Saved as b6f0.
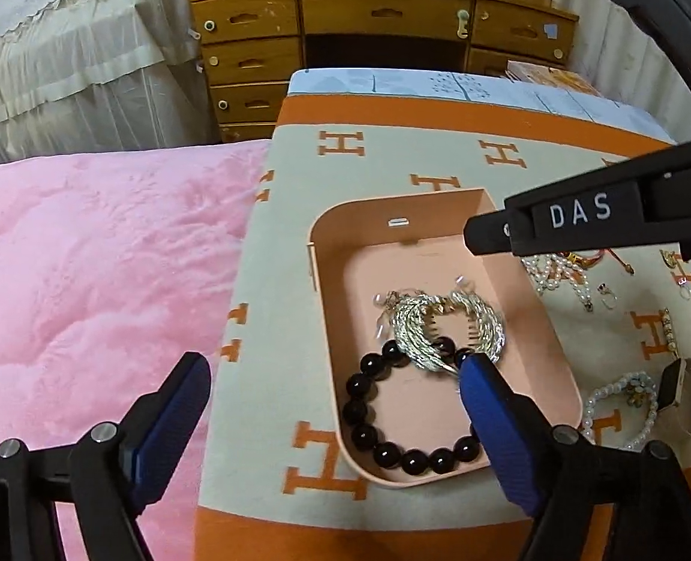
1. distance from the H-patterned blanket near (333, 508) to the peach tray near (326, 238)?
17.1 centimetres
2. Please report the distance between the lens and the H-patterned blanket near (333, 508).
17.5 centimetres
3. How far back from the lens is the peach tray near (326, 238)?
24.9 centimetres
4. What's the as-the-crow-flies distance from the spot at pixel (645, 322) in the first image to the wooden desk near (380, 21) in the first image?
100.6 centimetres
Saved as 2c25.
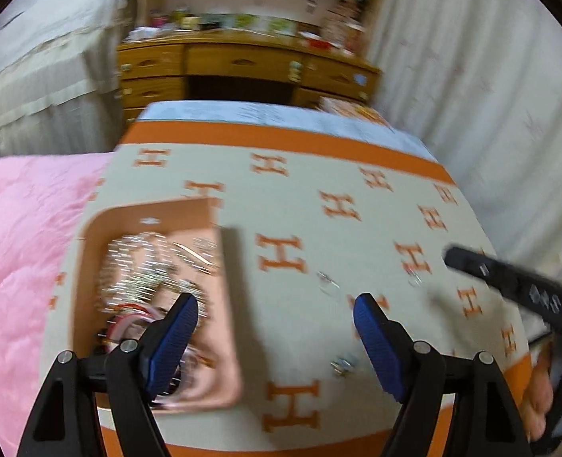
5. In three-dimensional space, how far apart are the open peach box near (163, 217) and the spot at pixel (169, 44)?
96.4 centimetres
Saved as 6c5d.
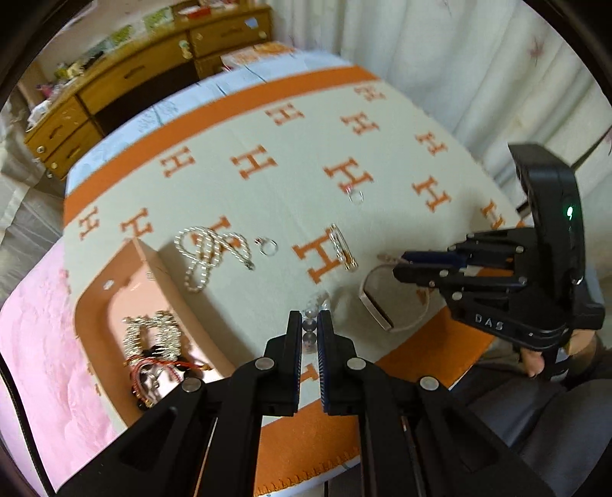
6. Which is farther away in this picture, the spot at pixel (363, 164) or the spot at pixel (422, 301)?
the spot at pixel (363, 164)
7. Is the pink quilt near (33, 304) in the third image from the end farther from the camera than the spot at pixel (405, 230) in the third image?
yes
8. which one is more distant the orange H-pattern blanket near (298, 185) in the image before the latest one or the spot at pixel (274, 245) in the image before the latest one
the orange H-pattern blanket near (298, 185) in the image before the latest one
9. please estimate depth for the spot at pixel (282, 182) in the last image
26.5 centimetres
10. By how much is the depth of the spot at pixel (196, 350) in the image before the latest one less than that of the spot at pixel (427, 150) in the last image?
12.7 centimetres
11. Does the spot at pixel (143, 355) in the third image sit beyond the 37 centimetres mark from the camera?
no
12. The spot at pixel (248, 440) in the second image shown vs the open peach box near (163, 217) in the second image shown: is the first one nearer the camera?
yes
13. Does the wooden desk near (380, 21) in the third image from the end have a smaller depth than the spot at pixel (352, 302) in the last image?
no
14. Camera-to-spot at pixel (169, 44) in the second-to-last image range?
72.1 centimetres
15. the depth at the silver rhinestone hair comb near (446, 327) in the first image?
23.4 centimetres
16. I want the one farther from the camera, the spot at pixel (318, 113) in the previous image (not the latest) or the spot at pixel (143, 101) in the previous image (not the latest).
the spot at pixel (143, 101) in the previous image (not the latest)
